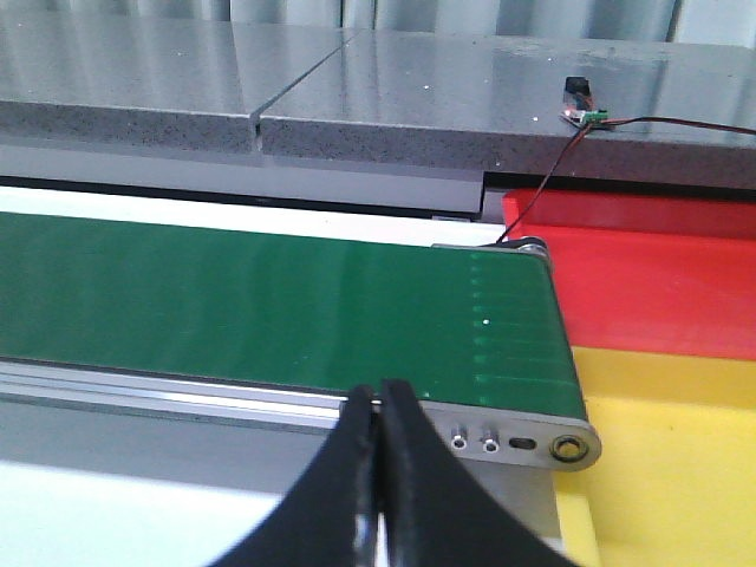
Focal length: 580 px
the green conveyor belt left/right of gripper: Left
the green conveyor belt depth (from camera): 319mm
